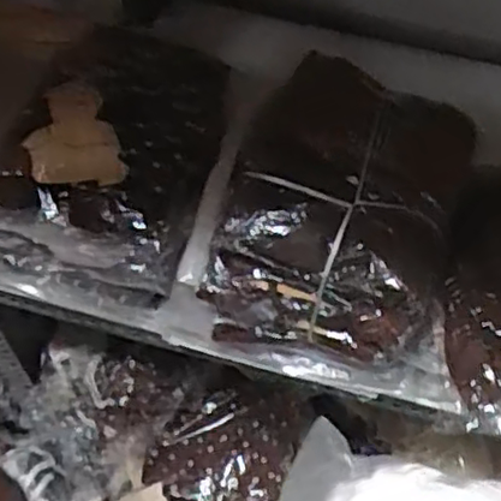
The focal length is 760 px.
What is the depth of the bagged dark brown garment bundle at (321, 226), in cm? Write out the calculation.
Edge pixels: (345, 59), (267, 345)
True size ≈ 32.1 cm
Apparent size = √((345 − 267)² + (345 − 59)²) = 296 px
Depth = focal length × true size ÷ apparent size = 760 × 32.1 ÷ 296 = 82.4 cm
